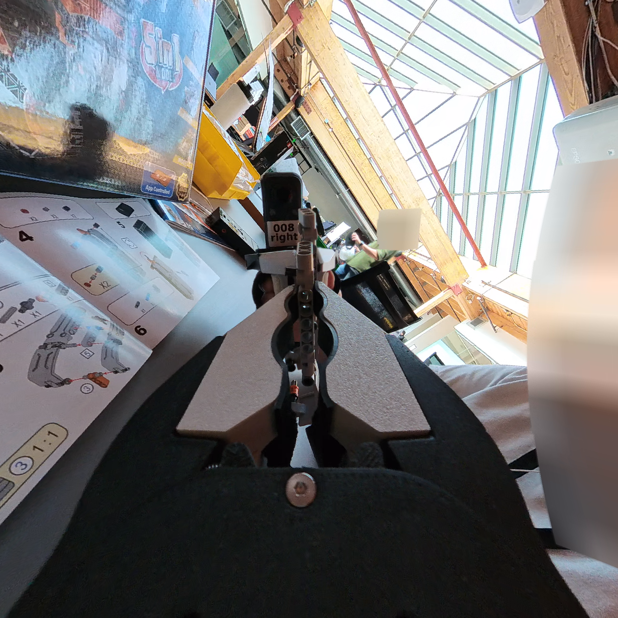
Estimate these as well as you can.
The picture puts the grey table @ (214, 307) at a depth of 292 millimetres.
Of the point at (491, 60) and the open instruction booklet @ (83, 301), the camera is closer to the open instruction booklet @ (83, 301).
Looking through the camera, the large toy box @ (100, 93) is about 171 millimetres away.
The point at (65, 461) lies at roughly 112 millimetres from the camera.
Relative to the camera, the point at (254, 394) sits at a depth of 73 millimetres.
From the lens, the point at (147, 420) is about 67 millimetres away.
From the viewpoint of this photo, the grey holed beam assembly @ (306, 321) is 133 millimetres away.
